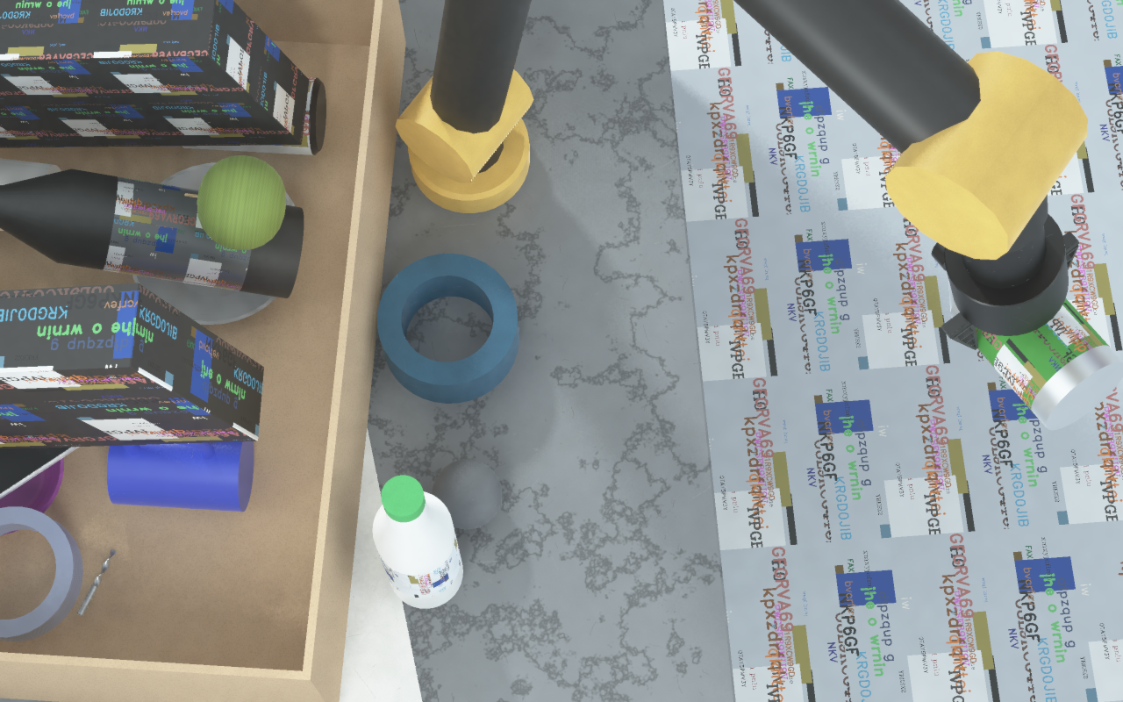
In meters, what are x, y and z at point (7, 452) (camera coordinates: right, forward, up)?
(-0.444, 1.626, -0.081)

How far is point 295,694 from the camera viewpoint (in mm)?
1502

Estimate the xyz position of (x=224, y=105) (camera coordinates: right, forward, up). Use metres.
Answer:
(-0.265, 1.593, 0.193)

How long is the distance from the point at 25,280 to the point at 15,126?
133 millimetres

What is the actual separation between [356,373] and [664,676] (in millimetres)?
343

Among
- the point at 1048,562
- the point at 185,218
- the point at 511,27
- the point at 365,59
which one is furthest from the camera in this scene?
the point at 1048,562

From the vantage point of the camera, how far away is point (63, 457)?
1641 mm

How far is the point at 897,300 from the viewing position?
255.3 cm

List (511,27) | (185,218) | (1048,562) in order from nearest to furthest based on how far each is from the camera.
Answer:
(511,27)
(185,218)
(1048,562)

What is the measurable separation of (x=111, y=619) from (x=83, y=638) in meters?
0.026

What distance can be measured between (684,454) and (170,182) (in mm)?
496

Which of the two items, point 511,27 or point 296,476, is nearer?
point 511,27

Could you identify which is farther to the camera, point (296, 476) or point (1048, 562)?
point (1048, 562)

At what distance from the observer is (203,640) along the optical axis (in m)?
1.620

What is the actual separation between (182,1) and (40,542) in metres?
0.461

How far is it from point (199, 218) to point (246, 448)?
0.191m

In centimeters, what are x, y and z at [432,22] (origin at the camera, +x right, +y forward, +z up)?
(-11.6, 181.1, 29.3)

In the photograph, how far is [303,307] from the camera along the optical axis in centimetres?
171.5

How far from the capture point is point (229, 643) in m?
1.619

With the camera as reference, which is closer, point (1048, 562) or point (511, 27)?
point (511, 27)

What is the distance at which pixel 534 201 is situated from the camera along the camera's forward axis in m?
1.752

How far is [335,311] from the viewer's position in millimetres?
1713

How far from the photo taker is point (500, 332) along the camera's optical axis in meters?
1.660
